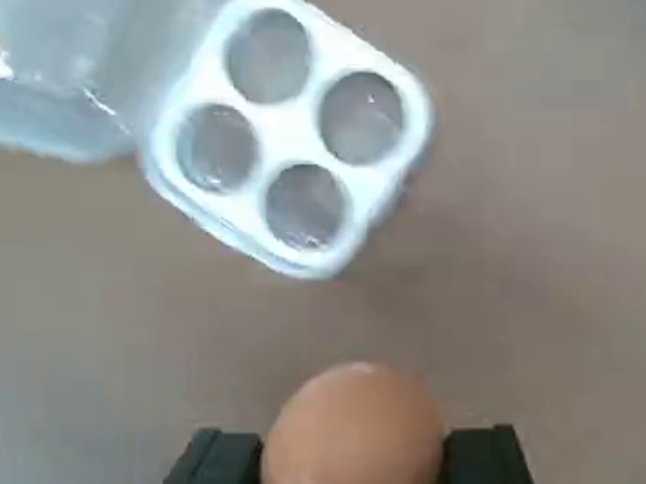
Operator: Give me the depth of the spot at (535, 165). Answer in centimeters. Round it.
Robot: 32 centimeters
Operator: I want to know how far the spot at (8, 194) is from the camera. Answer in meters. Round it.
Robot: 0.37 meters
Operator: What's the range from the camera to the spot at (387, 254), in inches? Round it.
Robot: 13 inches
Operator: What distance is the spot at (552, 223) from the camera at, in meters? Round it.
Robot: 0.32 meters
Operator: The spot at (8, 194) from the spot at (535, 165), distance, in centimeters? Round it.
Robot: 26 centimeters
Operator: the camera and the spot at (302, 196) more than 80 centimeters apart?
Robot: no
